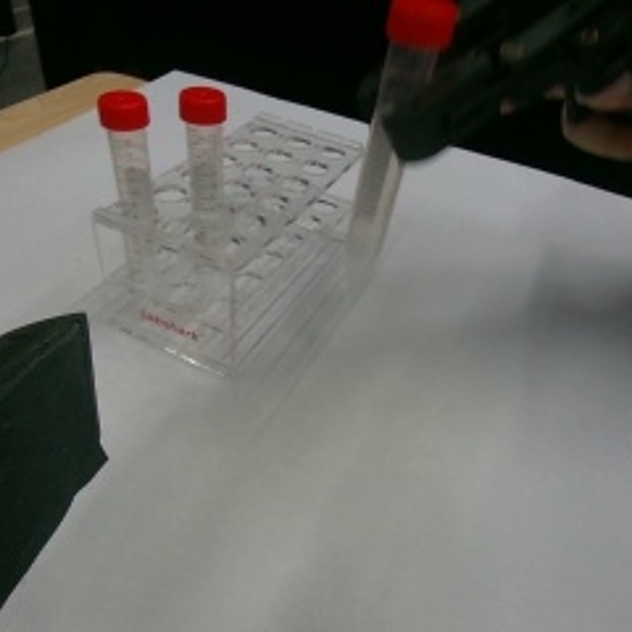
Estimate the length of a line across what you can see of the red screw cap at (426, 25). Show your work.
Actual size ≈ 2.1 cm
Edges: (388, 25), (454, 25)
Size in the image = 454 - 388 = 66 px
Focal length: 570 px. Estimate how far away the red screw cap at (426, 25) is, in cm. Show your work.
Distance = focal length * actual size / size in the image = 570 * 2.1 / 66 = 18.1 cm
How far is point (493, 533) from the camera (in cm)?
24.5
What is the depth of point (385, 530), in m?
0.241
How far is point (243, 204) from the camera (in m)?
0.298
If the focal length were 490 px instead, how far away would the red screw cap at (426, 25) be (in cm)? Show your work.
Distance = focal length * actual size / size in the image = 490 * 2.1 / 66 = 15.6 cm
